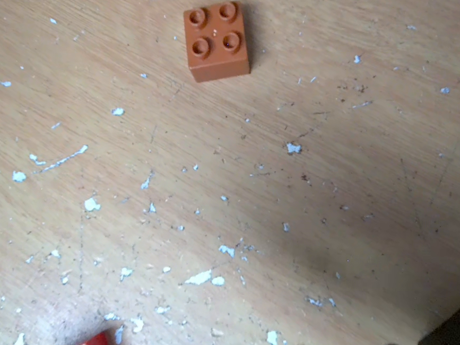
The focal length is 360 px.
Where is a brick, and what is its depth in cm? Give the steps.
Pixel: (216, 29)
Edges: (186, 46), (245, 37)
Apparent size = √((245 - 186)² + (46 - 37)²) = 60 px
Physical size ≈ 3.1 cm
Depth = focal length × physical size / apparent size = 360 × 3.1 / 60 = 18.6 cm
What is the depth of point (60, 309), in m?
0.197
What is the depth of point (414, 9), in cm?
19.5
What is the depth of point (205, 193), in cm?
19.5
